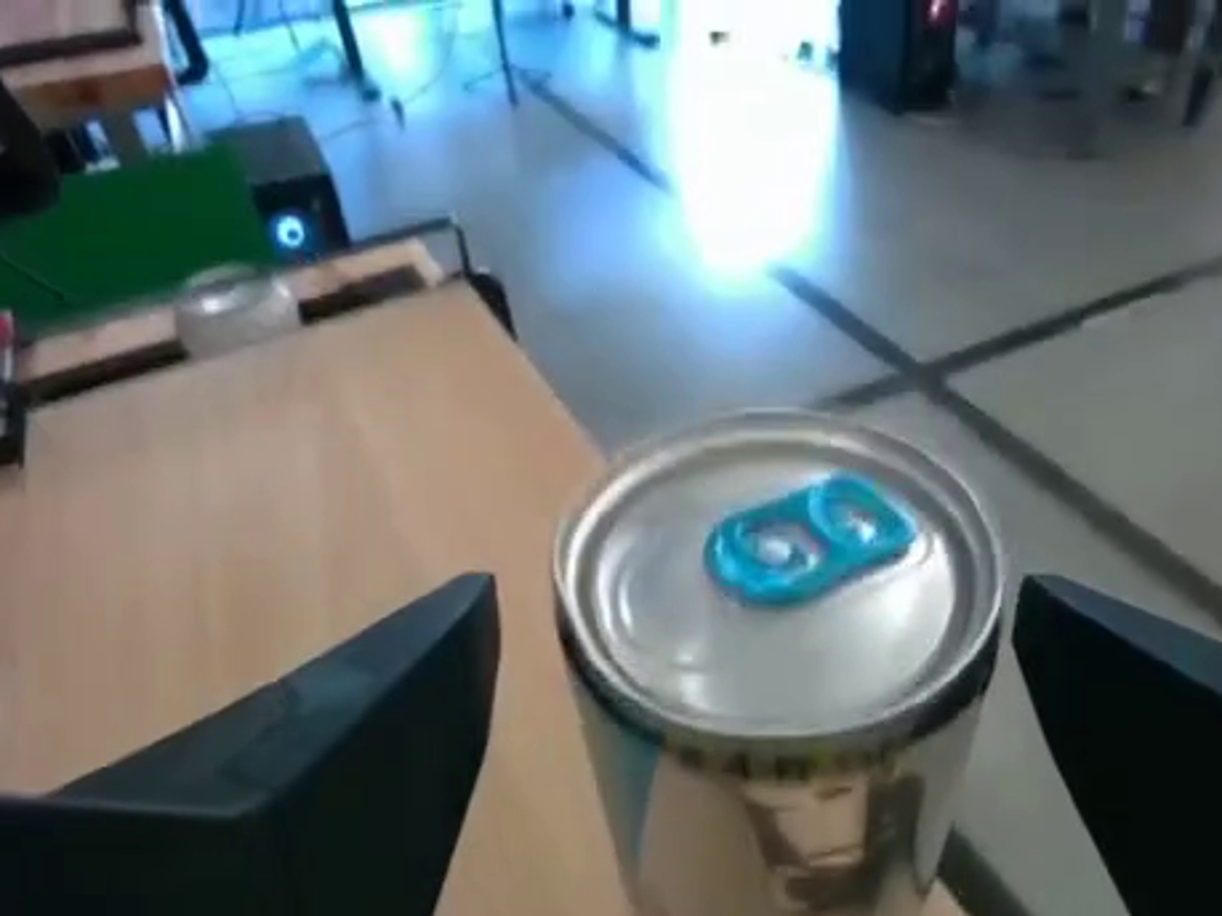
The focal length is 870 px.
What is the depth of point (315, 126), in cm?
351.5
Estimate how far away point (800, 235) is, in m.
2.593
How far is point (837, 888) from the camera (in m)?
0.098
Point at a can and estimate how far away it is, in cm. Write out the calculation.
Position in the image: (784, 568)
Edges: (573, 685), (986, 685)
Span in pixels = 986 − 573 = 413 px
Physical span ≈ 4.3 cm
Distance from the camera = focal length × physical span ÷ span in pixels = 870 × 4.3 ÷ 413 = 9.1 cm
